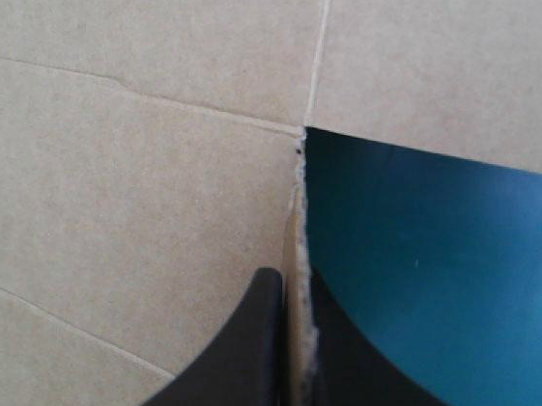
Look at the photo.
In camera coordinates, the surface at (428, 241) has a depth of 17 cm.
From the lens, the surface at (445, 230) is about 17 cm away.
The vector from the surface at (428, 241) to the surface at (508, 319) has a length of 4 cm.
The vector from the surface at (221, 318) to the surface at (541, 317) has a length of 11 cm.
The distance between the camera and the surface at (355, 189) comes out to 18 cm.
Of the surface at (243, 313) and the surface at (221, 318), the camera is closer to the surface at (243, 313).
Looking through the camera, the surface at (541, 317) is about 16 cm away.
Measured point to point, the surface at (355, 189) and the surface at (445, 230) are 3 cm apart.
